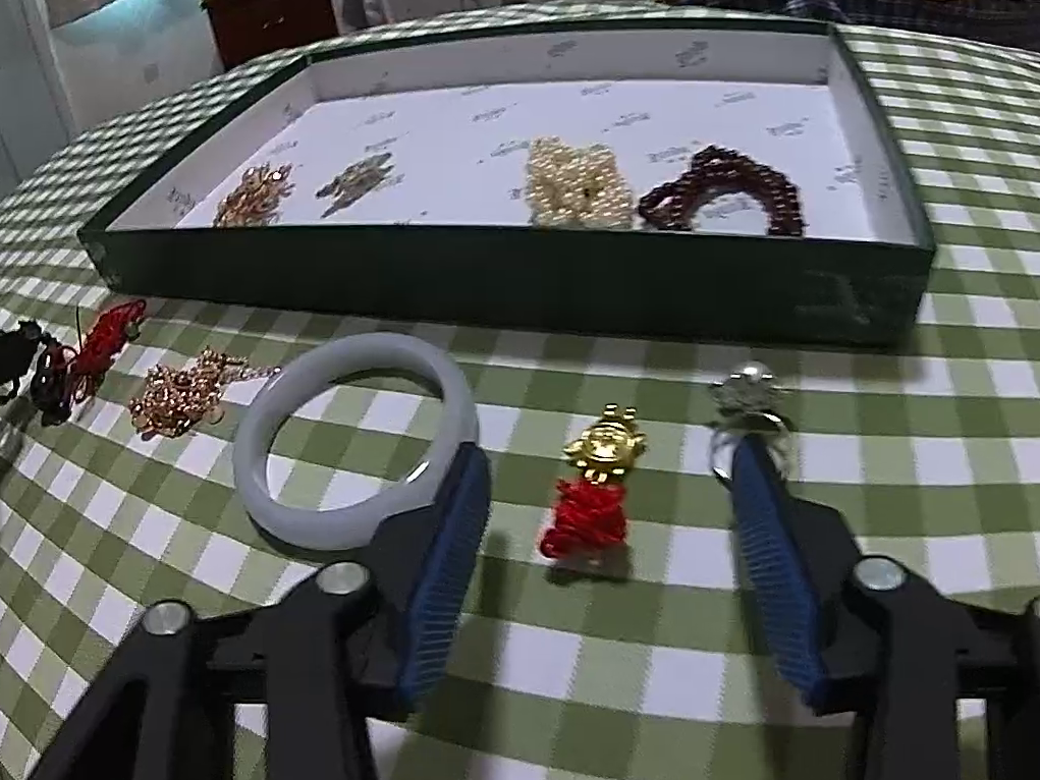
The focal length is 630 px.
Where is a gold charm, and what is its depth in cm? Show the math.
Location: (612, 443)
Edges: (581, 474), (635, 419)
Apparent size = √((635 - 581)² + (474 - 419)²) = 77 px
True size ≈ 1.9 cm
Distance from the camera = focal length × true size / apparent size = 630 × 1.9 / 77 = 15.5 cm
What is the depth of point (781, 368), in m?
0.166
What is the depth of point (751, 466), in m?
0.111
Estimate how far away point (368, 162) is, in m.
0.267
